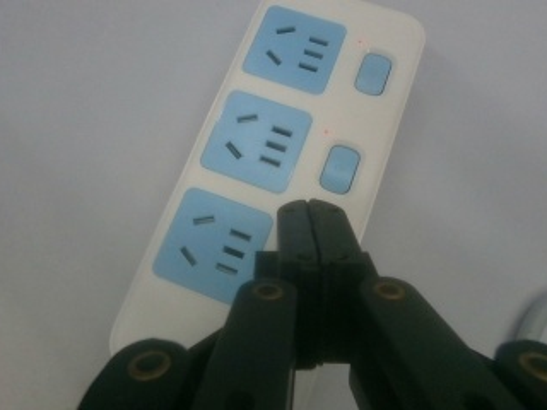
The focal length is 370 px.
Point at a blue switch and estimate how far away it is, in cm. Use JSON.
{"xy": [375, 70], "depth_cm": 14.6}
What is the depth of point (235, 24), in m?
0.187
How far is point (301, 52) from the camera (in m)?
0.149
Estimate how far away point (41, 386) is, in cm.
14.9
